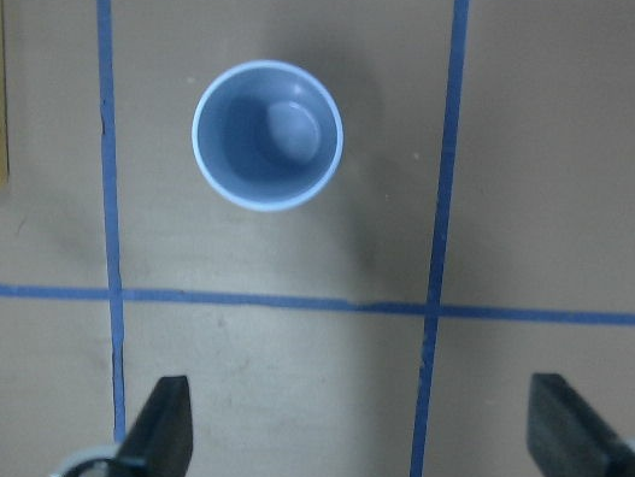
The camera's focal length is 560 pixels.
Depth reading at pixel column 56, row 278 (cm)?
Answer: 42.6
Find how much deeper pixel column 494, row 340 is than pixel column 100, row 460 in this image. (Unit: cm)
Answer: 31.8
Report the point-to-point distance between pixel column 100, row 460 and pixel column 494, row 340. (Unit: cm)
Answer: 36.4
